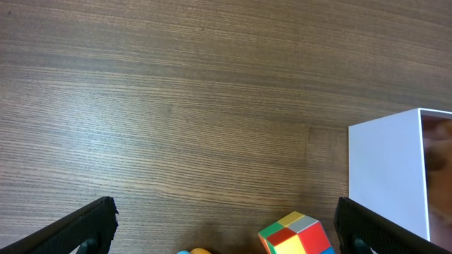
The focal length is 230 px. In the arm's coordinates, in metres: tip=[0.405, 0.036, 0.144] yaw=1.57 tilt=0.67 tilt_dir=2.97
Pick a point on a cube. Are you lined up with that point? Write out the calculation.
Cube: at (294, 236)
Where the gripper would land if it went straight down: (206, 187)
Gap right in the picture ≈ 0.077 m
Gap up in the picture ≈ -0.040 m
Picture right, in the arm's axes = (cos(yaw), sin(yaw)) = (cos(1.57), sin(1.57)) = (0.001, 1.000)
Picture up, in the arm's axes = (-sin(yaw), cos(yaw)) = (-1.000, 0.001)
Move = gap right · picture right + gap up · picture up = 0.077 · (0.001, 1.000) + (-0.040) · (-1.000, 0.001) = (0.040, 0.077) m
Goal = tip + move = (0.405, 0.036) + (0.040, 0.077) = (0.445, 0.113) m
Length of the move = √(0.040² + 0.077²) = 0.087 m
Lined up (within 0.02 m)? 0.087 ≥ 0.02, so no
